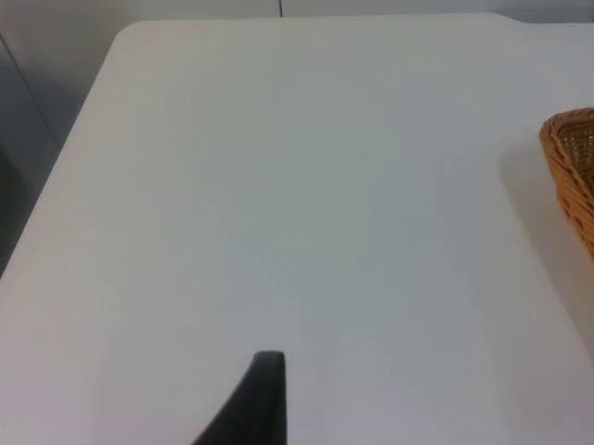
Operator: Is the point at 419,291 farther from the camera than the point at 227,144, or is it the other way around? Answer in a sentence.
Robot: Of the point at 419,291 and the point at 227,144, the one sitting further away is the point at 227,144.
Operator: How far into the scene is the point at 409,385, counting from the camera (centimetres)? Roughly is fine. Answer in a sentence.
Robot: The distance from the camera to the point at 409,385 is 41 cm.
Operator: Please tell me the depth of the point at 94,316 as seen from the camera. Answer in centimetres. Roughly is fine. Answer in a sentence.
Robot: From the viewpoint of this photo, the point at 94,316 is 47 cm away.
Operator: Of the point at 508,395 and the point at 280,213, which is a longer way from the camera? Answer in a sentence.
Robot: Of the point at 508,395 and the point at 280,213, the one sitting further away is the point at 280,213.
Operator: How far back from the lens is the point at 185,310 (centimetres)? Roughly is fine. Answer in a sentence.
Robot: Measured from the camera, the point at 185,310 is 47 cm away.
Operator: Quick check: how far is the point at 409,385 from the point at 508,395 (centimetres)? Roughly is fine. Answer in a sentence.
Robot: The actual distance between the point at 409,385 and the point at 508,395 is close to 7 cm.
